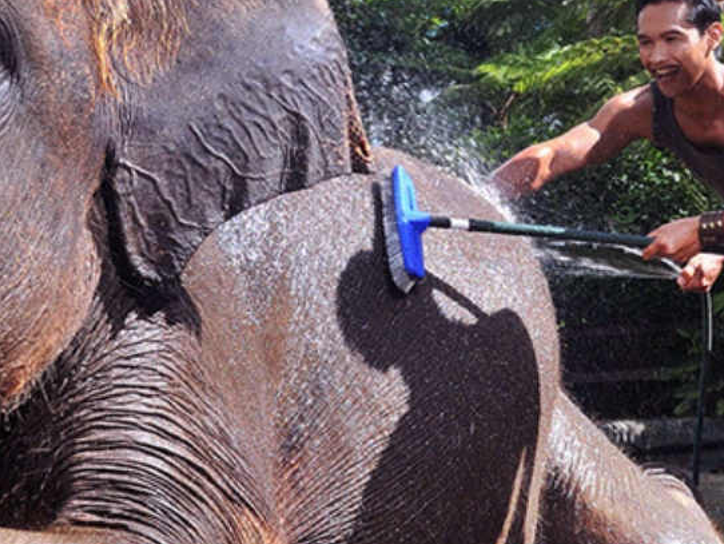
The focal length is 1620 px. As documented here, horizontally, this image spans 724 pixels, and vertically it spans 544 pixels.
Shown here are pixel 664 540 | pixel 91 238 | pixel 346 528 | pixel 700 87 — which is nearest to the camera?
pixel 91 238

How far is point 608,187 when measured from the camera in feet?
51.5

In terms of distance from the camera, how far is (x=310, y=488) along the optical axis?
3.01 meters

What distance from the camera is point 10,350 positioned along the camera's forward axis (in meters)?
2.20

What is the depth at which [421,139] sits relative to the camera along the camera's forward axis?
12355mm

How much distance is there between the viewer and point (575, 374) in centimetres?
1712

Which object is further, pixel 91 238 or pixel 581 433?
pixel 581 433

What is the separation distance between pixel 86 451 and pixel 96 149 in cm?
46

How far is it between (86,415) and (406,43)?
2471 centimetres

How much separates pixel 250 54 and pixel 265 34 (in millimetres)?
52

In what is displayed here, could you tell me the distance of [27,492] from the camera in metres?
2.49

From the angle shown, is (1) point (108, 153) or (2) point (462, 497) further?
(2) point (462, 497)

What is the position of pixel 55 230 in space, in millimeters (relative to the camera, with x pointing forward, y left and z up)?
(2247, 424, 58)

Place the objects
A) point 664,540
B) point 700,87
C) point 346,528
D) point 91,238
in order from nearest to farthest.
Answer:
point 91,238 < point 346,528 < point 664,540 < point 700,87

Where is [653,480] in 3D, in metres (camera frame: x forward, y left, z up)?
(4.14, -0.74, -0.52)

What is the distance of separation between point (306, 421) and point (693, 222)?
120 centimetres

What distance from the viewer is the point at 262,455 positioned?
272 centimetres

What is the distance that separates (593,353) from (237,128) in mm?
14440

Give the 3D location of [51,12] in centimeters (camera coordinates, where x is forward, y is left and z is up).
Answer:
(223, 43, 36)

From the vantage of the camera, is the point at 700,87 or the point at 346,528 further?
the point at 700,87

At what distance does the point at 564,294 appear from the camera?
16410mm

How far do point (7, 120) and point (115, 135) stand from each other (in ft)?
0.91

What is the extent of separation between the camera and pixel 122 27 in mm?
2440
